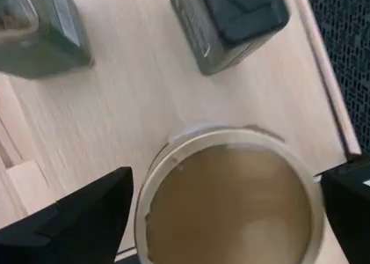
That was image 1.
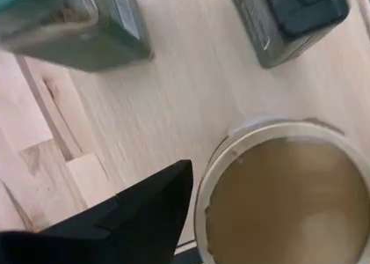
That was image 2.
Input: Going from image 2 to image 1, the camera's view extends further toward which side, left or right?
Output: right
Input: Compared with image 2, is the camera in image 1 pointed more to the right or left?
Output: right
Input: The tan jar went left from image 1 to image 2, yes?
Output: no
